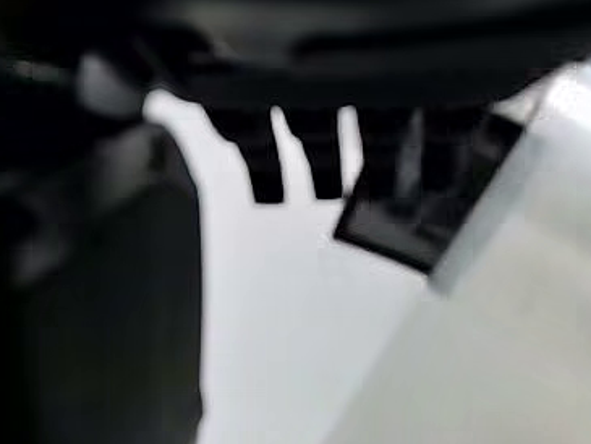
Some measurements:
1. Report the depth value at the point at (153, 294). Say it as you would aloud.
Sixty-eight millimetres.
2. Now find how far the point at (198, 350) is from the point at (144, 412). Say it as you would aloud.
Eleven millimetres.
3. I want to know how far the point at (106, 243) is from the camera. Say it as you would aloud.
Sixty-one millimetres.
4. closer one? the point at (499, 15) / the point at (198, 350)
The point at (499, 15).
